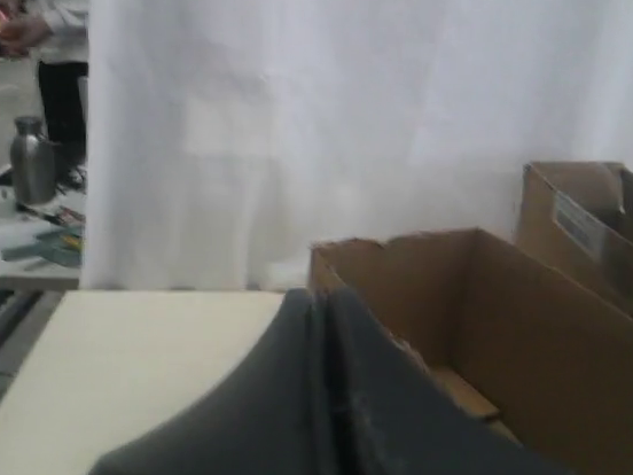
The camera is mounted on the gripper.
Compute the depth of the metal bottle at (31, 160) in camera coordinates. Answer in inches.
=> approx. 41.7 in
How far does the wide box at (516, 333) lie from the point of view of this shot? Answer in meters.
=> approx. 0.564 m
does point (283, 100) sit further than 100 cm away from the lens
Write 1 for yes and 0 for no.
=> 0
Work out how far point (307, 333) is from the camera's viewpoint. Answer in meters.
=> approx. 0.096 m
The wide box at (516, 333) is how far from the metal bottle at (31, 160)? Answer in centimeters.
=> approx. 91.1 cm
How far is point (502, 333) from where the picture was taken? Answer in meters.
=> approx. 0.584 m
